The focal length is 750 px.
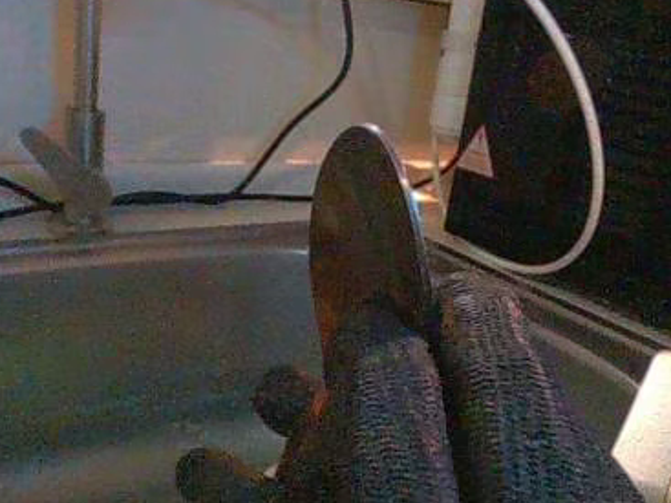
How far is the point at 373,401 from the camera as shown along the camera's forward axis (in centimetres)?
6.9

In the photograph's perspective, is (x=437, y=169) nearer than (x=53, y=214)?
No

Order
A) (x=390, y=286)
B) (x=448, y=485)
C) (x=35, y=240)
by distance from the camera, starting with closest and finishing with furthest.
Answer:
(x=448, y=485)
(x=390, y=286)
(x=35, y=240)

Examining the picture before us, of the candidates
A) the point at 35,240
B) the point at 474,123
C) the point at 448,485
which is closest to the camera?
the point at 448,485

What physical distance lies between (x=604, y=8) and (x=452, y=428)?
51.3cm

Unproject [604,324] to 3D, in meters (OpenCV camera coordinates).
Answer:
(0.192, 0.053, 0.514)

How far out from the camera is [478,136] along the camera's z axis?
0.613 m

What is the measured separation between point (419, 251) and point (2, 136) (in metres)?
0.505

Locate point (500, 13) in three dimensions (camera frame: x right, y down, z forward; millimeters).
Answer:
(132, -189, 587)

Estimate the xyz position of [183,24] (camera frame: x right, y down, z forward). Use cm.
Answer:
(-11.8, -17.6, 58.0)

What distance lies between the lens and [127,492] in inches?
20.69

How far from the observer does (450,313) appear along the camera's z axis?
84mm

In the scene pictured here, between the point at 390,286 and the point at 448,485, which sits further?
the point at 390,286

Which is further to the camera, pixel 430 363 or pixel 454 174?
pixel 454 174

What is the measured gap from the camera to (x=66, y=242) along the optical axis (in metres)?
0.513

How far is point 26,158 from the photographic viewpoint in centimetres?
53.9

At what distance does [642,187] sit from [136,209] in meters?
0.384

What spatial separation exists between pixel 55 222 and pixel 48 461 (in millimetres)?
171

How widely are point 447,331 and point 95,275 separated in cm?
46.2

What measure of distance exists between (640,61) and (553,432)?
49.2cm

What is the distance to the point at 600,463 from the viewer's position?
61 mm

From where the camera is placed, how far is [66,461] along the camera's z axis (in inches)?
20.64

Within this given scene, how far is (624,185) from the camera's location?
51.5 centimetres
